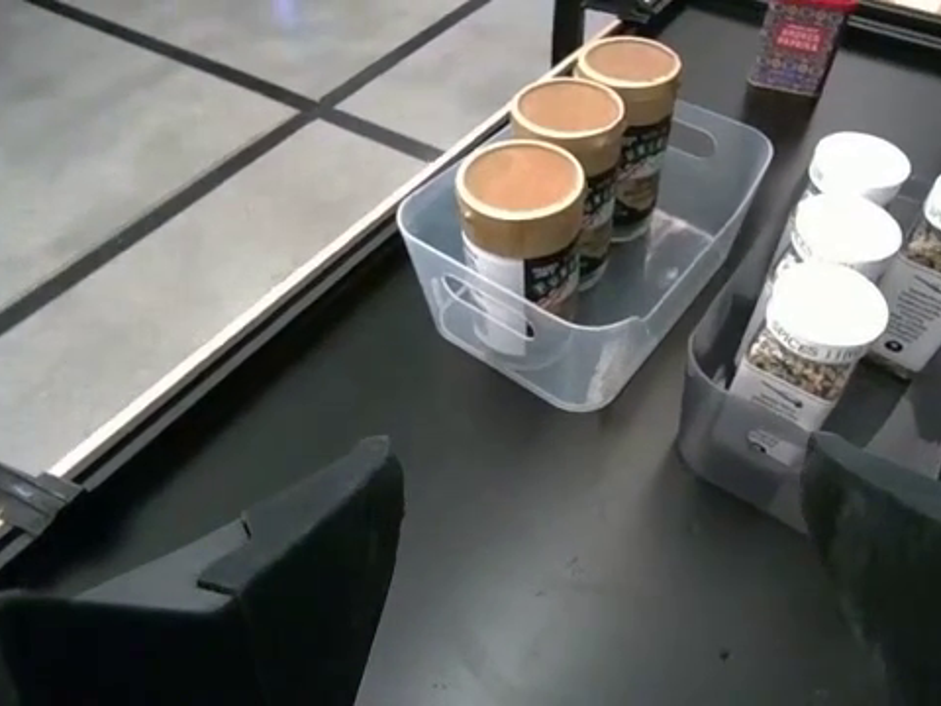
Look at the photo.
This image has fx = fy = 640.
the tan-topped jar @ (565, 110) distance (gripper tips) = 26cm.
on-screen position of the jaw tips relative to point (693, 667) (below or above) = Above.
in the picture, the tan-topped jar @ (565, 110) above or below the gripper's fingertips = Above.
